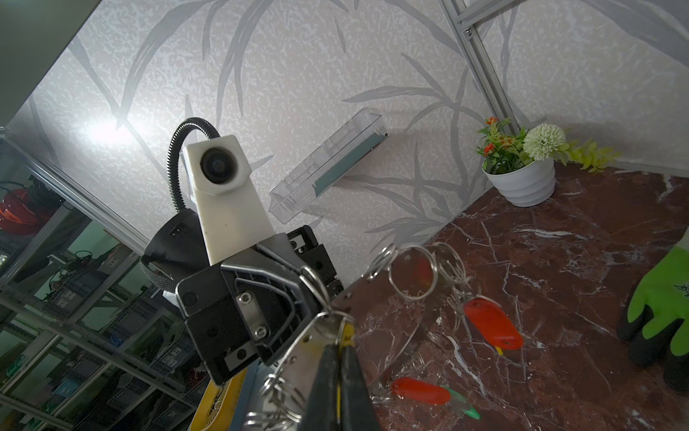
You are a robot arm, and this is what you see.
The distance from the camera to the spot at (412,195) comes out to 77.8 cm.
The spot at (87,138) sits 61.9 cm from the camera.
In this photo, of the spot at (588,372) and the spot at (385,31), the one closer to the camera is the spot at (588,372).
